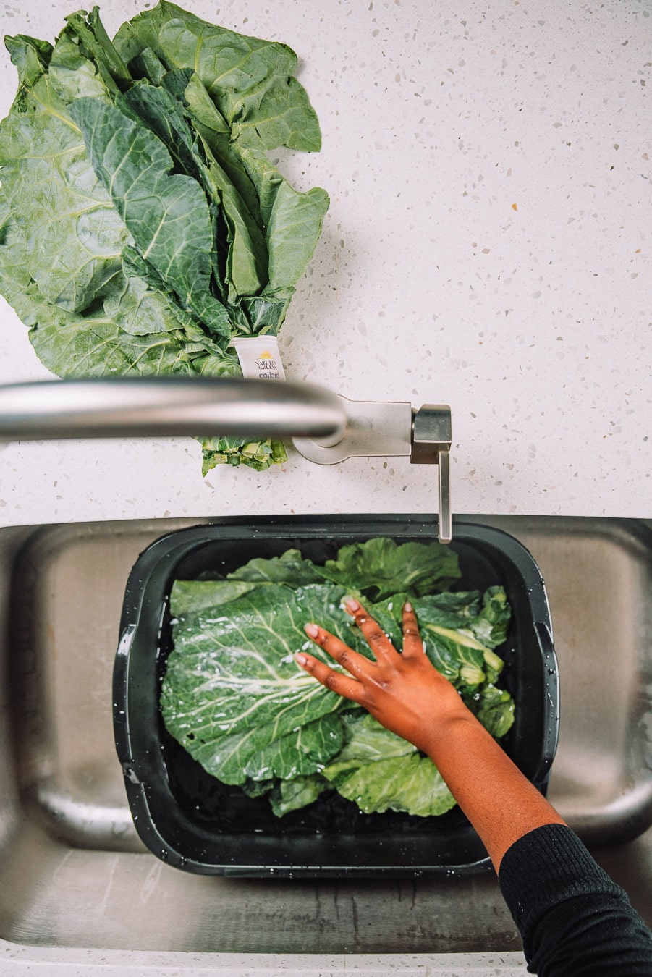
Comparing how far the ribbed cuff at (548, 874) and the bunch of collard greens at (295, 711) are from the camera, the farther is the bunch of collard greens.
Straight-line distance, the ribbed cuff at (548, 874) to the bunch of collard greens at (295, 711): 0.321 metres.
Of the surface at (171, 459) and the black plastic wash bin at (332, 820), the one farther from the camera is the black plastic wash bin at (332, 820).
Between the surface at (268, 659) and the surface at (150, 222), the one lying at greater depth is the surface at (268, 659).
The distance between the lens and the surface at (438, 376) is 0.660 metres.
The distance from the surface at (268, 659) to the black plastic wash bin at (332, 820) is 0.207 metres.
